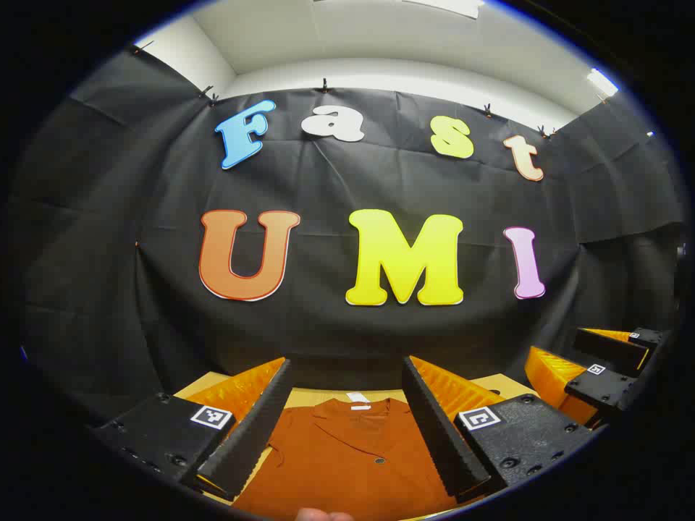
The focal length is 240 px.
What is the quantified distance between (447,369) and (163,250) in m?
1.017

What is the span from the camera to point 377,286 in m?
0.607

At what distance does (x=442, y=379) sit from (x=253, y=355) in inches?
25.25

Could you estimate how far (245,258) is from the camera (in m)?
0.615

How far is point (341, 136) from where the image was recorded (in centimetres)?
69.1

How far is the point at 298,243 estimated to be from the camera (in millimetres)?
626

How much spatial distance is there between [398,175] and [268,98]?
2.235 ft

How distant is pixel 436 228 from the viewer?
0.626m

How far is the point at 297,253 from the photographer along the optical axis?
2.036ft

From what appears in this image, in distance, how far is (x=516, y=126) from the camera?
2.201 ft

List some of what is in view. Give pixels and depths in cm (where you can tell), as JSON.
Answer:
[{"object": "orange-brown shirt", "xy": [348, 456]}, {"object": "small white tag", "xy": [358, 397], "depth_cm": 58.0}, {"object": "black cloth wall", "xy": [109, 253]}]

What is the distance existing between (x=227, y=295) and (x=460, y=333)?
27.23 inches

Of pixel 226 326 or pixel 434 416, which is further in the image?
pixel 226 326

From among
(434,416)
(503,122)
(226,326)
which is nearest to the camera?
(434,416)

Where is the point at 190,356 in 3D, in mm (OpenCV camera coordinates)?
(-545, 367, 595)

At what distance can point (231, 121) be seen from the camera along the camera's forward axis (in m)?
0.679

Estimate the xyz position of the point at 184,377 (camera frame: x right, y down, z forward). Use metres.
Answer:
(-0.588, 0.464, 0.569)

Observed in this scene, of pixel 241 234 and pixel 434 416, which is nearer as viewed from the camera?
pixel 434 416
